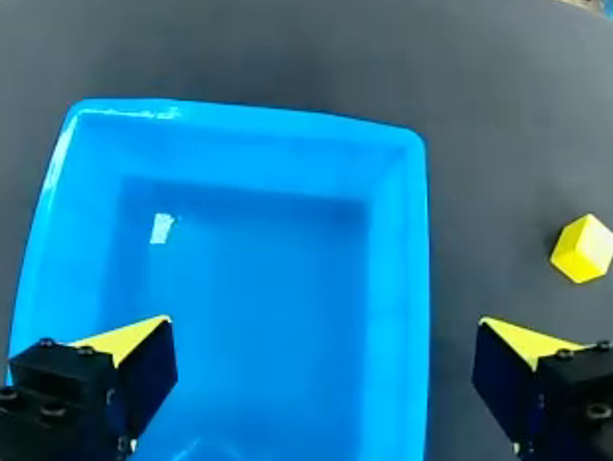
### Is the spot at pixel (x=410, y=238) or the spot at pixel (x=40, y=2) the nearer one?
the spot at pixel (x=410, y=238)

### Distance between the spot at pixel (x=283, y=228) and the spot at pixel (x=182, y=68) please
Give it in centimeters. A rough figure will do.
approx. 14cm

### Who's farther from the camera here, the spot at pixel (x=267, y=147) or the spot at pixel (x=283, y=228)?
the spot at pixel (x=283, y=228)

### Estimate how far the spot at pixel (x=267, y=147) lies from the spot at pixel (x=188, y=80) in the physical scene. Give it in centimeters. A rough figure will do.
approx. 11cm

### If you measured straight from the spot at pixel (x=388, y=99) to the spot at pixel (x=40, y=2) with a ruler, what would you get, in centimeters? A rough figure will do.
approx. 32cm

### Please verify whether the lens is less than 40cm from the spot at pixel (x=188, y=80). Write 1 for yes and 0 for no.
1

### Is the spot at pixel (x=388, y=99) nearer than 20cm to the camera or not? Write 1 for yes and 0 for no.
0

